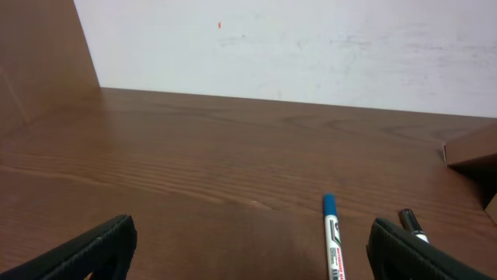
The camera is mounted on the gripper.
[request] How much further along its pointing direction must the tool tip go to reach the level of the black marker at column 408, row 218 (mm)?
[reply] 158 millimetres.
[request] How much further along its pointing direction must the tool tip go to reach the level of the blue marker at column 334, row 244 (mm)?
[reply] 117 millimetres.
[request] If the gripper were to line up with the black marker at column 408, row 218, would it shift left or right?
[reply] Right.
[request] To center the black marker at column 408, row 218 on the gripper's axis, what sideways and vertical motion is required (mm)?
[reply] Right: 189 millimetres; down: 143 millimetres.
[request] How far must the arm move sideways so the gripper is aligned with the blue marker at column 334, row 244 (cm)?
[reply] Right: 8.8 centimetres.
